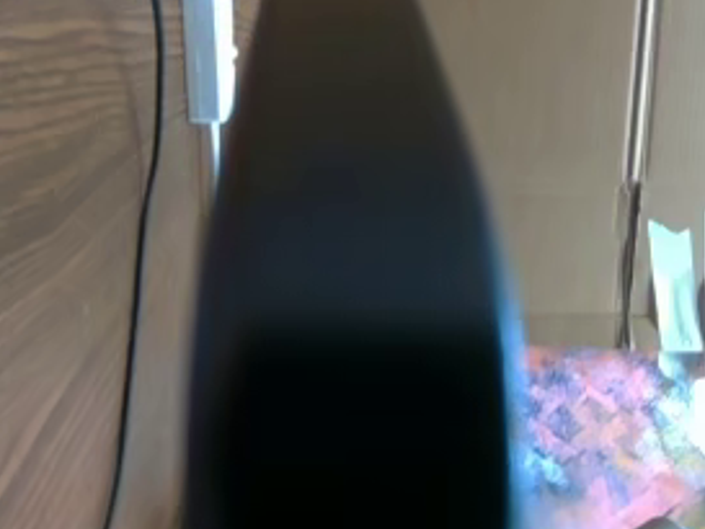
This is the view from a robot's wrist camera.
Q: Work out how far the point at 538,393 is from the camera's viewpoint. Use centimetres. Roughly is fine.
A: ~112cm
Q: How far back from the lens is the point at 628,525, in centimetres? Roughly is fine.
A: ~118cm
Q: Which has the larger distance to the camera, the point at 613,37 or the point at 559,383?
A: the point at 559,383
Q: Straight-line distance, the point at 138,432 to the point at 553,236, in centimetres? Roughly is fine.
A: ~66cm
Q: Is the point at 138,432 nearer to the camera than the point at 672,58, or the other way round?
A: the point at 138,432
